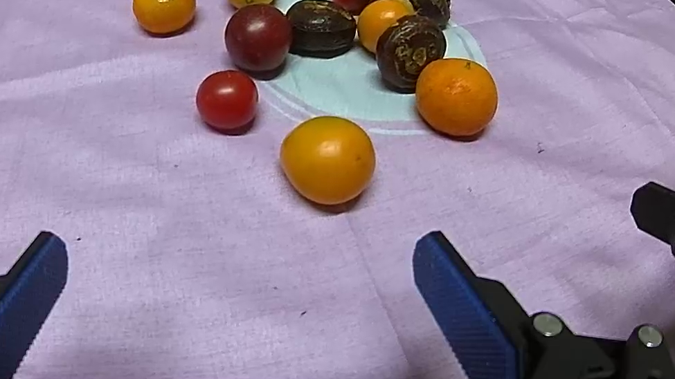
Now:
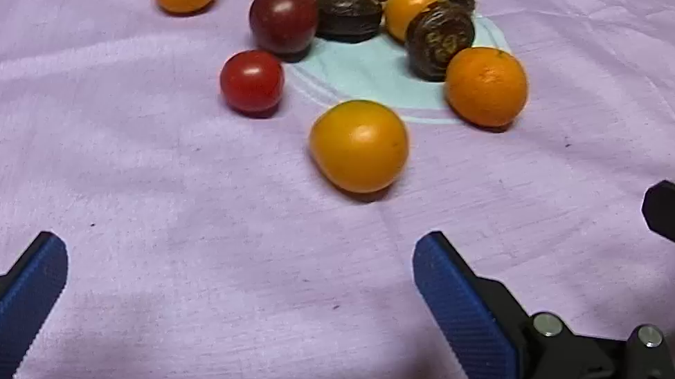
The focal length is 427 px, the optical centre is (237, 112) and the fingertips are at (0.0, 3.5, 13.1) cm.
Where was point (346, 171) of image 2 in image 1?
[313, 184]
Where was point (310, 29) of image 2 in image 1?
[284, 46]
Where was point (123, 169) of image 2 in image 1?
[106, 186]
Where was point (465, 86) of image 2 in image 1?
[433, 98]
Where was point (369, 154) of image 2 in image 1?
[334, 167]
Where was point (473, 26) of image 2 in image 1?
[444, 38]
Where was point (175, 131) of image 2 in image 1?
[154, 149]
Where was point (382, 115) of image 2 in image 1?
[347, 130]
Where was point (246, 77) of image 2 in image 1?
[220, 97]
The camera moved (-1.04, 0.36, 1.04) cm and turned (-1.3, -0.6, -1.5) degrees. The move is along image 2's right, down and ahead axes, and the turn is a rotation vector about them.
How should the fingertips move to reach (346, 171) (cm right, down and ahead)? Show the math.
Same point in image 1: (313, 184)
Lens distortion: too large to triangulate
Estimated depth ~ 15.6 cm
Right of the camera = (x - centre x) * depth / focal length = (346 - 237) * 15.6 / 427 = 4.0 cm
Down from the camera = (y - centre y) * depth / focal length = (171 - 112) * 15.6 / 427 = 2.2 cm
Offset = (right, down, depth) - fingertips = (4.0, 2.2, 15.6) - (0.0, 3.5, 13.1) = (4.0, -1.3, 2.5) cm
Would the fingertips close on that exact spot? no
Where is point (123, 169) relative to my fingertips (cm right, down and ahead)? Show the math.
Same point in image 1: (106, 186)
Lens distortion: too large to triangulate
Estimated depth ~ 18.5 cm
Right of the camera ~ -5.1 cm
Down from the camera ~ 2.5 cm
Offset = (right, down, depth) - fingertips = (-5.1, 2.5, 18.5) - (0.0, 3.5, 13.1) = (-5.1, -1.0, 5.4) cm
Would the fingertips close on that exact spot? no
